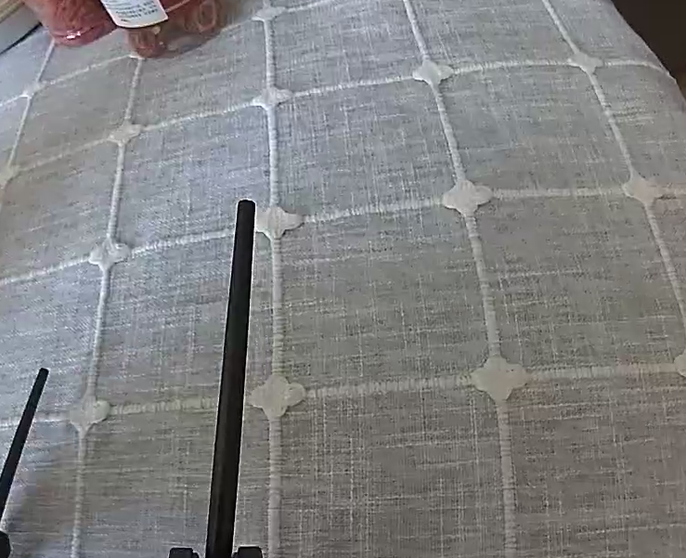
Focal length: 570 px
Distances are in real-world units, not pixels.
point (x=33, y=498) / point (x=362, y=384) distance: 12.7 cm
point (x=33, y=498) depth from viewpoint: 17.5 cm
point (x=340, y=414) distance to camera: 17.5 cm
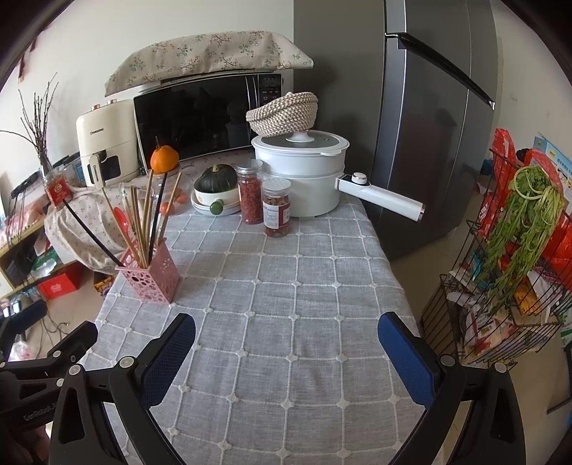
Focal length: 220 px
point (x=381, y=138) / point (x=279, y=141) distance: 27.8 cm
point (x=159, y=235) depth from viewpoint: 30.2 cm
point (x=394, y=271) distance to camera: 80.7 cm
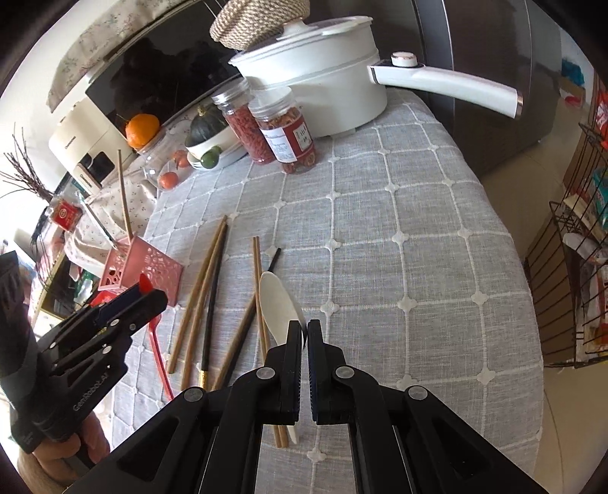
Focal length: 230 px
point (x=325, y=362) / point (x=149, y=387) distance: 30.8 cm
point (x=225, y=167) depth from viewpoint: 39.7 cm
point (x=325, y=362) distance to camera: 8.4 cm
